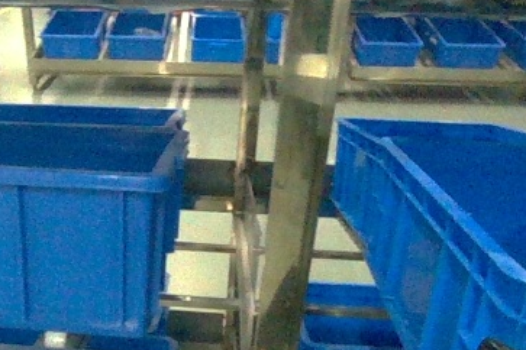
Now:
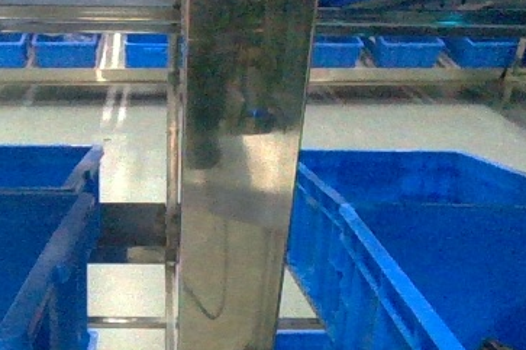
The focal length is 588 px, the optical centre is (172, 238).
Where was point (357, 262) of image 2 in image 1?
[390, 175]
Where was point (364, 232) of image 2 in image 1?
[397, 151]
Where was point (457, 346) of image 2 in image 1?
[449, 200]
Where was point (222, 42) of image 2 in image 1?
out of view
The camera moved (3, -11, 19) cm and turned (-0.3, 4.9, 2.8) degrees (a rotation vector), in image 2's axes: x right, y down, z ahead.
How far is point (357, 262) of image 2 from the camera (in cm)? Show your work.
In image 1: (390, 175)
Lens distortion: small
Corrected for the turn = (390, 175) rotated by (0.3, -4.9, -2.8) degrees = (331, 165)
Disparity in y = 165 - 262 = -97 px
Pixels from centre = 165 - 238 = -73 px
Depth = (focal length * move down - pixels from centre * move ahead) / disparity = (588 * (-11) - (-73) * 19) / (-97) = (-6468 - (-1387)) / (-97) = -5081 / (-97) = 52.4 cm
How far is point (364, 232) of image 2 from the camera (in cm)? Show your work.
In image 1: (397, 151)
Lens distortion: small
Corrected for the turn = (397, 151) rotated by (0.3, -4.9, -2.8) degrees = (337, 141)
Disparity in y = 141 - 232 = -91 px
Pixels from centre = 141 - 238 = -97 px
Depth = (focal length * move down - pixels from centre * move ahead) / disparity = (588 * (-11) - (-97) * 19) / (-91) = (-6468 - (-1843)) / (-91) = -4625 / (-91) = 50.8 cm
